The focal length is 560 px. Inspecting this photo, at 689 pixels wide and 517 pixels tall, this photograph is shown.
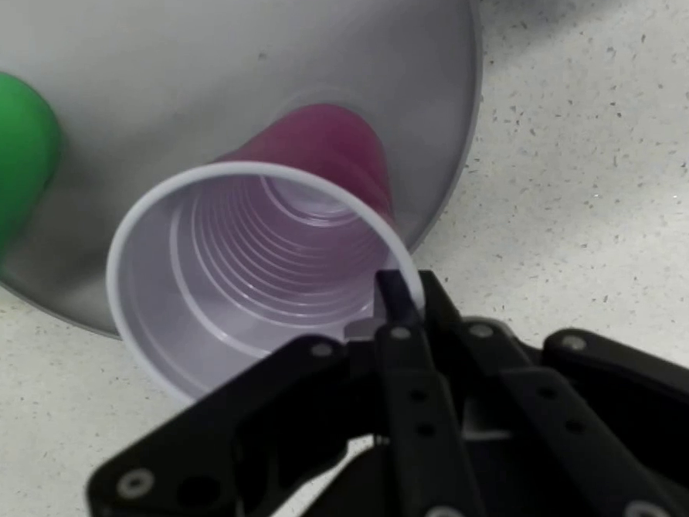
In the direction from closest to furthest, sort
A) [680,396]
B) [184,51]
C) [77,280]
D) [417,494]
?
1. [417,494]
2. [680,396]
3. [184,51]
4. [77,280]

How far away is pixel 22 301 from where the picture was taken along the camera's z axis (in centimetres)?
30.2

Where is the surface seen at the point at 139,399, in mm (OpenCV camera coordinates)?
(-127, 87, 343)

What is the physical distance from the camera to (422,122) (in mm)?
259

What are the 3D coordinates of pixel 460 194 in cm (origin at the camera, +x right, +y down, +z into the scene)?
(5.8, -3.2, 28.8)

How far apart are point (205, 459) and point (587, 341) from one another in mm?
82

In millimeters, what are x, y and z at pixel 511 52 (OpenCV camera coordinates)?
(74, -91, 254)

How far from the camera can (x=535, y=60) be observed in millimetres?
256

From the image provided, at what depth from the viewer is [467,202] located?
29.0 cm

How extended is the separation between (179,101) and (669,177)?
0.240 m

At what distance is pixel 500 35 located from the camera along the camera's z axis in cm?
24.9

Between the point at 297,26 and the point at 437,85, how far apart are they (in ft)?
0.217

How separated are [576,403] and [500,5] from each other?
0.658 feet

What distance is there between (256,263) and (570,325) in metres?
0.201

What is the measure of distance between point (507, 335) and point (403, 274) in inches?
1.31

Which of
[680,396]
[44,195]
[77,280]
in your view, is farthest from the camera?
[77,280]

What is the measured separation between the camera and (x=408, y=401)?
94 mm

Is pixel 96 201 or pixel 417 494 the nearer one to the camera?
pixel 417 494

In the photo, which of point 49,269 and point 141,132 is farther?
point 49,269

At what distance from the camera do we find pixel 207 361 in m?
0.189

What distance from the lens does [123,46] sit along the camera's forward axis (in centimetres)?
23.6

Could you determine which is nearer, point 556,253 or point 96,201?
point 96,201

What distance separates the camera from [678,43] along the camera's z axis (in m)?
0.258
